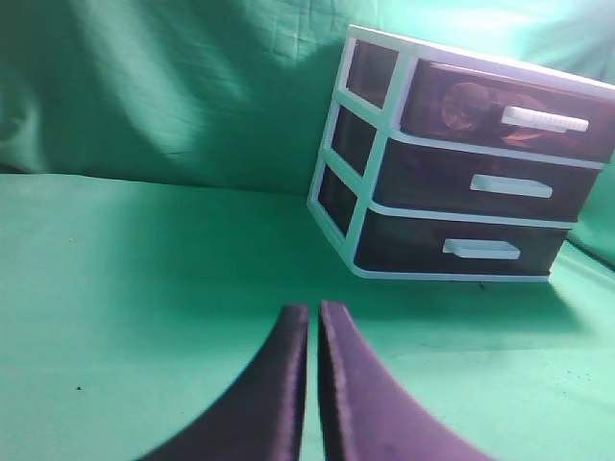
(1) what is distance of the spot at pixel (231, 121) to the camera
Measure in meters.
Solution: 0.734 m
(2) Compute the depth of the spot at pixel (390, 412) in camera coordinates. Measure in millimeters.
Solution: 72 mm
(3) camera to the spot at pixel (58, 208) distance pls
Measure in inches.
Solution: 24.1 in
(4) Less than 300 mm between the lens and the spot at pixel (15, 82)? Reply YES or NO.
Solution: NO
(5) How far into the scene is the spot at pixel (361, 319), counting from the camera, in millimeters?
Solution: 539 mm
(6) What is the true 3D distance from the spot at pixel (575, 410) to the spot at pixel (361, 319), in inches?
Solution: 9.0 in
